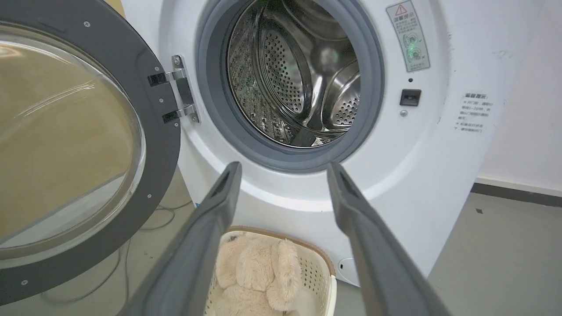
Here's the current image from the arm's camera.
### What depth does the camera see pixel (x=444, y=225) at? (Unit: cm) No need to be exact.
Maybe 33 centimeters.

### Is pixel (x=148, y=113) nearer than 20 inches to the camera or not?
yes

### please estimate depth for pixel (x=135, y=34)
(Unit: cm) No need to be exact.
34 centimeters.

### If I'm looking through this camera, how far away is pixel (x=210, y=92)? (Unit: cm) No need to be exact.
The depth is 43 centimeters.

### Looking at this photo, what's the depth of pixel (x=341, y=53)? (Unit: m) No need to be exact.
0.63 meters or so.

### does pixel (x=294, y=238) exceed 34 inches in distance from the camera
no

